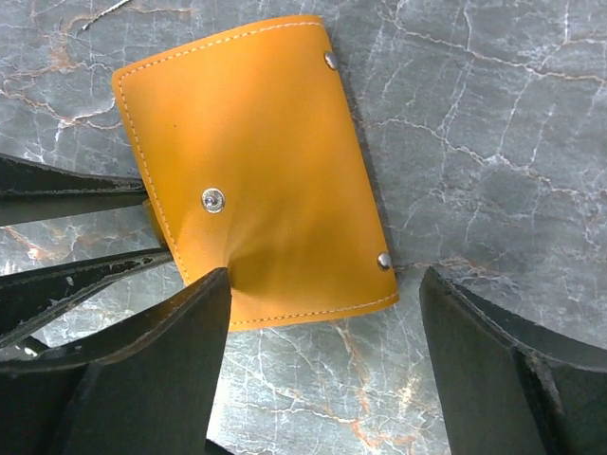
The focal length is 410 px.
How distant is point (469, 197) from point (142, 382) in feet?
0.383

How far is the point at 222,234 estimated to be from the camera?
15.1 cm

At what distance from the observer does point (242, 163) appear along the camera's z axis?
0.472 feet

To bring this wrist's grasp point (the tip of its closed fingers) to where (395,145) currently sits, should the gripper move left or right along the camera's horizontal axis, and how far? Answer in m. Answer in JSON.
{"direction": "right", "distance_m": 0.026}

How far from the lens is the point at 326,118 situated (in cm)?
13.9

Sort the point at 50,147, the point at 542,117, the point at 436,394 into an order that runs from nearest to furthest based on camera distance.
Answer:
the point at 542,117
the point at 436,394
the point at 50,147

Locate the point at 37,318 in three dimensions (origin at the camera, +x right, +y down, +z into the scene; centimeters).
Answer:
(-7.5, 2.6, 12.0)

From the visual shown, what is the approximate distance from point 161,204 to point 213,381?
0.220ft

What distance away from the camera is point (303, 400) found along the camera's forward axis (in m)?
0.173

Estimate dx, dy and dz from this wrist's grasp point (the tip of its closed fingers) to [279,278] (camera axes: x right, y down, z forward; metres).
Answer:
(-0.017, 0.001, 0.000)

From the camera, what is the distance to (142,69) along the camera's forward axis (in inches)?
5.77

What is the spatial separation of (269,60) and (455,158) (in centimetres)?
7.2

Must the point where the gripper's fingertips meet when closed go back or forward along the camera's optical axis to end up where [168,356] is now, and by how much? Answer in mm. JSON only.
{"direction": "back", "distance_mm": 57}

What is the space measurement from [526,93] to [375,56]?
0.176ft

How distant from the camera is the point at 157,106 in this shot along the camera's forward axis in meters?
0.147

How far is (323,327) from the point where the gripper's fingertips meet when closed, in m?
0.029

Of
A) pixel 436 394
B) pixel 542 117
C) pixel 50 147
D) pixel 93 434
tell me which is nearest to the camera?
pixel 93 434

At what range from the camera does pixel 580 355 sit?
0.222 feet

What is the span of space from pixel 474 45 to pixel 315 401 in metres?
0.150

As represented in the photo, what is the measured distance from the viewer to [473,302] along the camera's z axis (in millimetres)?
103

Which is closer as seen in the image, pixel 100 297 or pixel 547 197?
pixel 547 197

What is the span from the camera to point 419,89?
0.143m

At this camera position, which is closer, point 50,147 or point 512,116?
point 512,116

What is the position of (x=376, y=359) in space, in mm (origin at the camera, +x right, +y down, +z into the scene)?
(29, 53, 161)

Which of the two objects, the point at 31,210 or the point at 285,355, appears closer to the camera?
the point at 31,210

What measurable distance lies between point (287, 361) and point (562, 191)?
0.123 m

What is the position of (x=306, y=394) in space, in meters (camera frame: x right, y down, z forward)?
(0.002, 0.071, 0.172)
